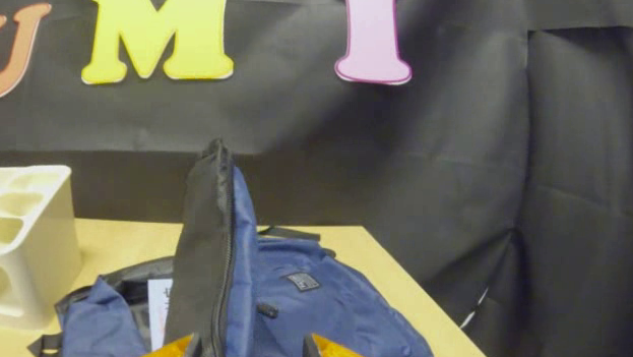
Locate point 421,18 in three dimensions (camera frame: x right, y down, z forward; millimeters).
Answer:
(252, -412, 659)

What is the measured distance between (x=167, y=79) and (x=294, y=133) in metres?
0.302

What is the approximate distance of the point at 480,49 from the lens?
0.676 meters

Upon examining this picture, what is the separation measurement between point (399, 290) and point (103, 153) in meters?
0.683

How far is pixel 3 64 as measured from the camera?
0.541 m

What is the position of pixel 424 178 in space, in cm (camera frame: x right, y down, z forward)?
(25.0, -0.6, 75.0)

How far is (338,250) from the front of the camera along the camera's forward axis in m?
0.660

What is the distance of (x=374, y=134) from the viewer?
71.4 cm

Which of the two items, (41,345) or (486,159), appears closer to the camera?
(41,345)

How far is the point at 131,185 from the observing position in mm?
659

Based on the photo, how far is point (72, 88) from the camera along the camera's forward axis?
0.601 meters

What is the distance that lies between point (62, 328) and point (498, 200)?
0.905m

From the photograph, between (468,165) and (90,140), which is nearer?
(90,140)

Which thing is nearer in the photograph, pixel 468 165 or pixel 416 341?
pixel 416 341

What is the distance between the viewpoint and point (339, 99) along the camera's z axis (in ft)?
2.228

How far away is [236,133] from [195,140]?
87 millimetres

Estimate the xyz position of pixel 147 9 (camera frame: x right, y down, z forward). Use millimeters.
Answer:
(-349, -454, 603)

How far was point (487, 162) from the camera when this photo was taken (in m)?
0.731

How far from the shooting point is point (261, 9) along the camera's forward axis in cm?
63.7

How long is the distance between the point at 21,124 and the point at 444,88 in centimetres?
100.5

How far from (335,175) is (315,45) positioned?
0.319m
